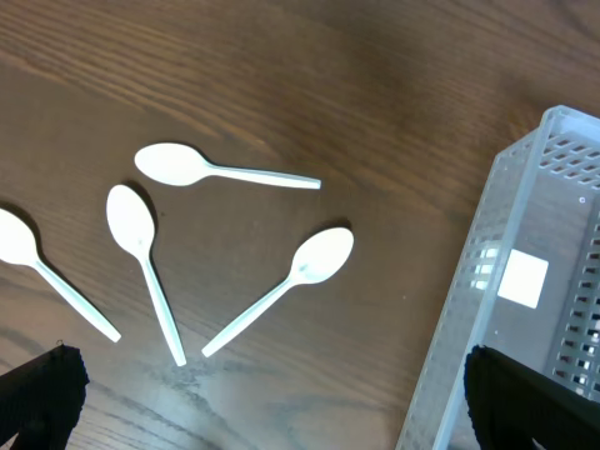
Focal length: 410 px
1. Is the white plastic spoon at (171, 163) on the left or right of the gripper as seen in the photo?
left
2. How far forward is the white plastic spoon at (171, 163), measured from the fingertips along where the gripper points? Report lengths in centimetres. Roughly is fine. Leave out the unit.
29
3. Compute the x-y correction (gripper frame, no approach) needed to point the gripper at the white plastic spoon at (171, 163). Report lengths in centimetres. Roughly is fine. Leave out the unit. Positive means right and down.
-9, 4
